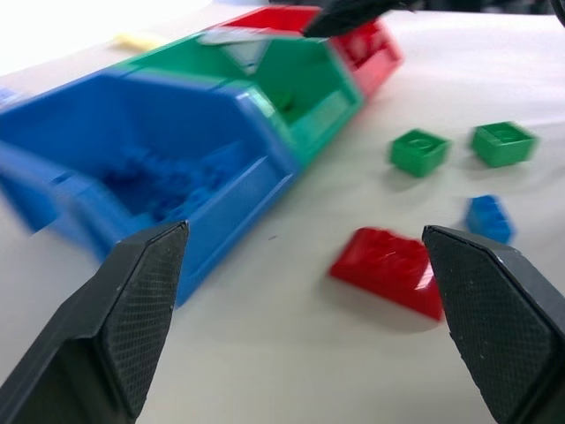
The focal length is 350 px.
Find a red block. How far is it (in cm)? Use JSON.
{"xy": [381, 262], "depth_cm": 17.8}
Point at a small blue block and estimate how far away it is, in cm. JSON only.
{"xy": [487, 221], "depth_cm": 19.5}
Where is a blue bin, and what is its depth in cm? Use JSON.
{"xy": [115, 154], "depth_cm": 26.2}
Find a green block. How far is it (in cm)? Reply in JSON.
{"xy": [503, 143], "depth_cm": 25.9}
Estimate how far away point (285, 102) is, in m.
0.33
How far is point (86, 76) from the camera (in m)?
0.24
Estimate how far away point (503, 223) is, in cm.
19.2
